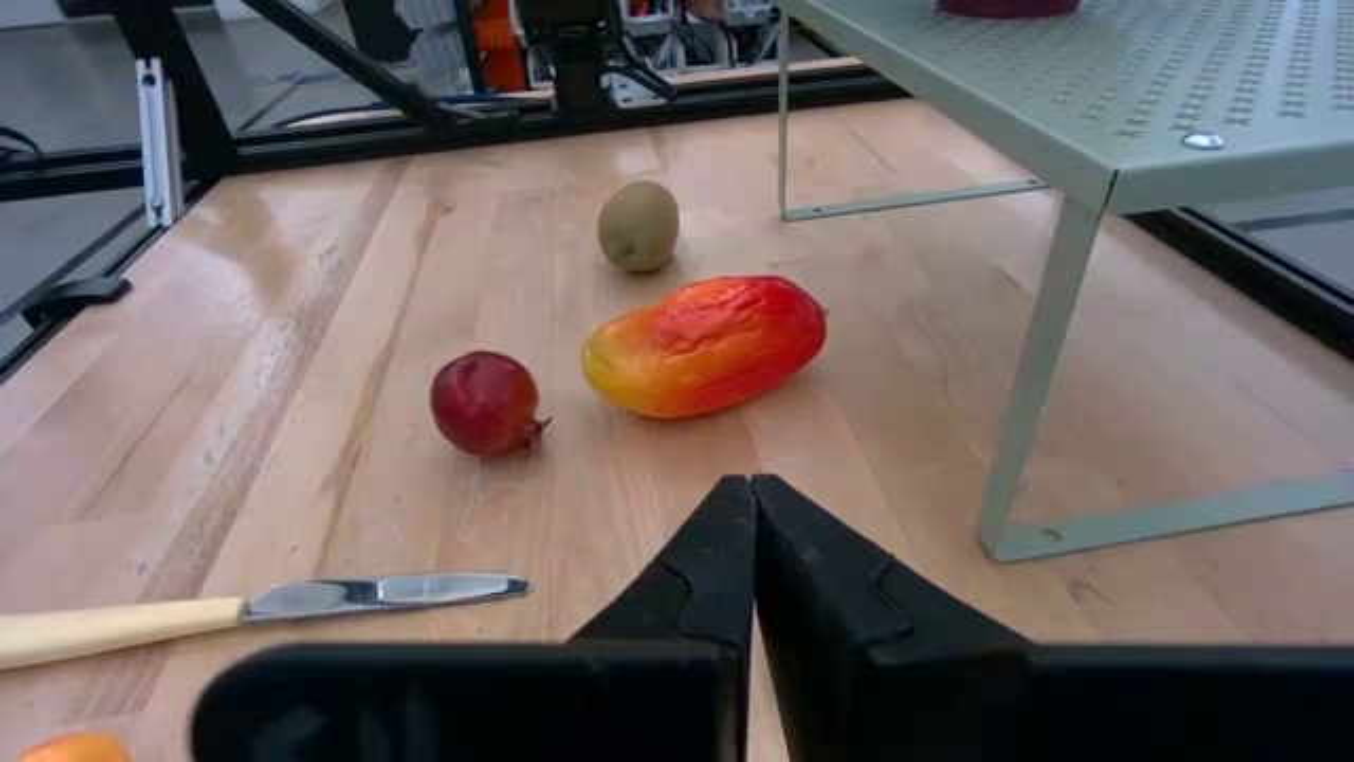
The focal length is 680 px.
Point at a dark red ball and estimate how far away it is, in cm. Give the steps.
Pixel: (487, 403)
Opposite edges: (468, 352), (503, 456)
Apparent span = √((503 - 468)² + (456 - 352)²) = 110 px
True span ≈ 5.1 cm
Distance from the camera = focal length · true span / apparent span = 680 · 5.1 / 110 = 31.5 cm
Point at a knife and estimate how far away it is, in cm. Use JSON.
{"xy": [233, 614], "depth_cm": 25.7}
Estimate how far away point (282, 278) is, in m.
0.494
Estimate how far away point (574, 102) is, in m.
0.683
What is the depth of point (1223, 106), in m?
0.197
